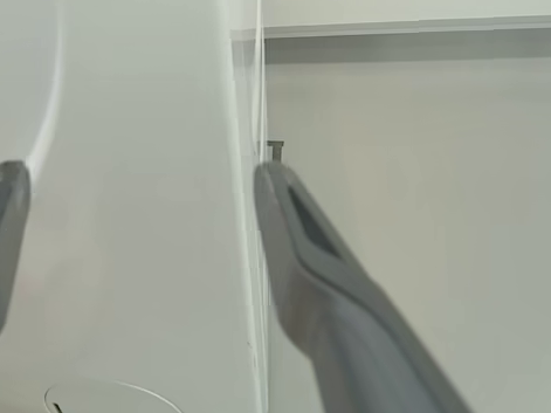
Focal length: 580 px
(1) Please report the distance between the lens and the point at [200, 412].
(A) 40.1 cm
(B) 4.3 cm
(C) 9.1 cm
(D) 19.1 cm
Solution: (A) 40.1 cm
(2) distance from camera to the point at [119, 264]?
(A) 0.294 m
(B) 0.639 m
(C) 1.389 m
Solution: (A) 0.294 m
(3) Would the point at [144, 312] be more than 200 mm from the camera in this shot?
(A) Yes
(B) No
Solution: (A) Yes
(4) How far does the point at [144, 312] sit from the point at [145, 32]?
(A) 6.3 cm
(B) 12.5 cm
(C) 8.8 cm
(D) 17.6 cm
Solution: (D) 17.6 cm
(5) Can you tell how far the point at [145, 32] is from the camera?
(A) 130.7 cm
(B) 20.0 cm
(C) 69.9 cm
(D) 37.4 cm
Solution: (B) 20.0 cm
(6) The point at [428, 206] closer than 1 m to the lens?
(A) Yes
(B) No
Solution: (A) Yes
